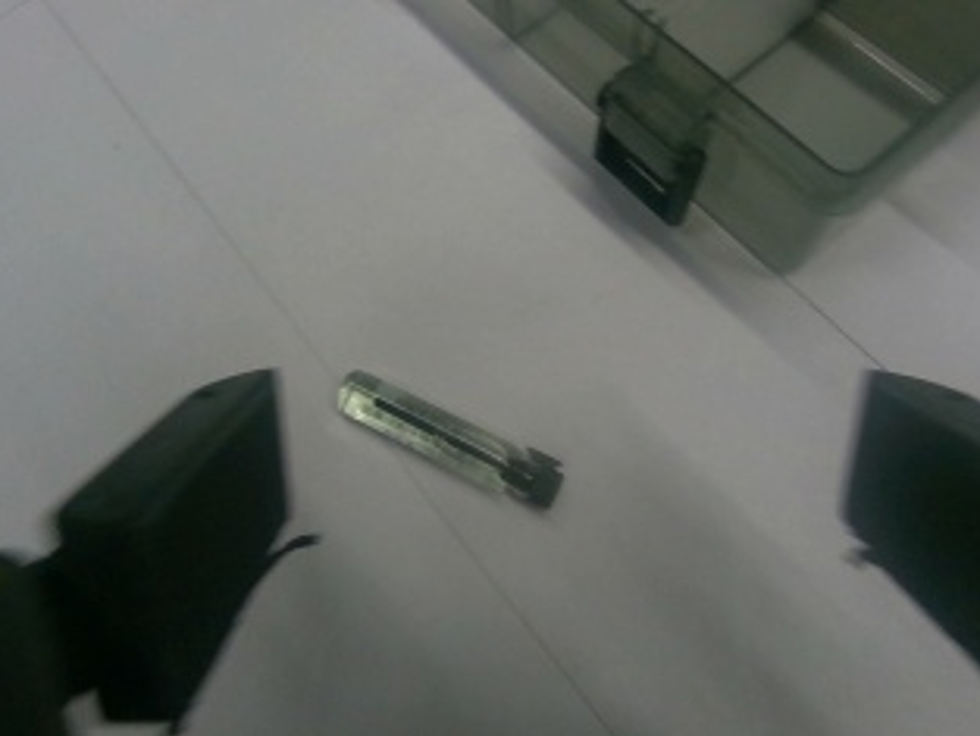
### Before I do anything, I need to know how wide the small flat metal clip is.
0.01 metres

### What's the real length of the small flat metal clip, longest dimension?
0.05 metres

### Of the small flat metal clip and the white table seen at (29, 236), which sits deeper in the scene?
the white table

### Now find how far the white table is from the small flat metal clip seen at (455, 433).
0.13 metres

